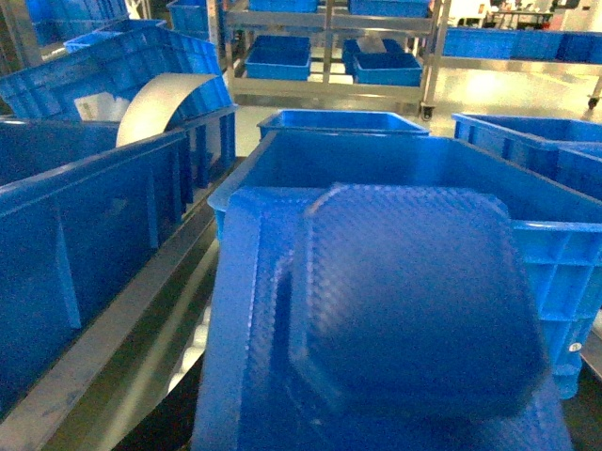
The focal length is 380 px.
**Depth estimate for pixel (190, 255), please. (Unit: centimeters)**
52.0

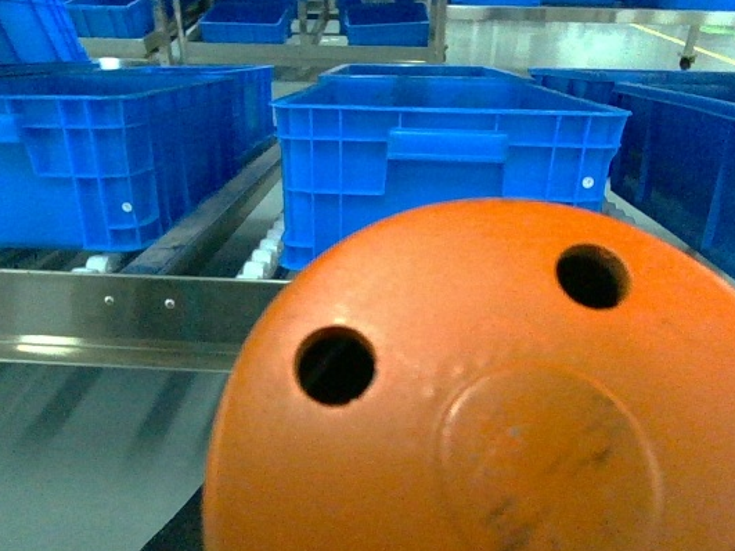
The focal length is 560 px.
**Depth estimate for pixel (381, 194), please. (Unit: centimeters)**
51.3

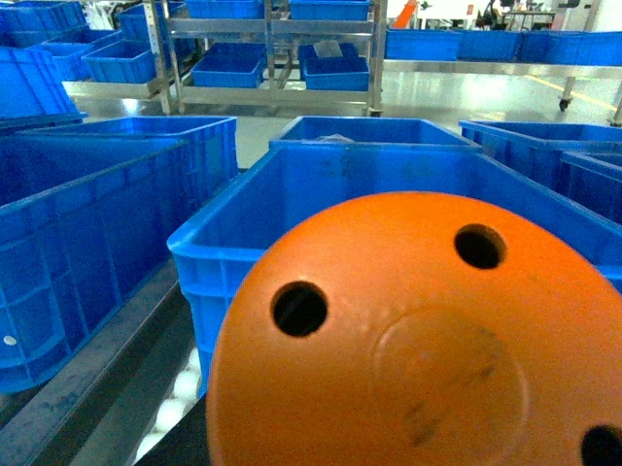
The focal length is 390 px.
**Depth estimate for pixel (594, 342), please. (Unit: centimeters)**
6.3

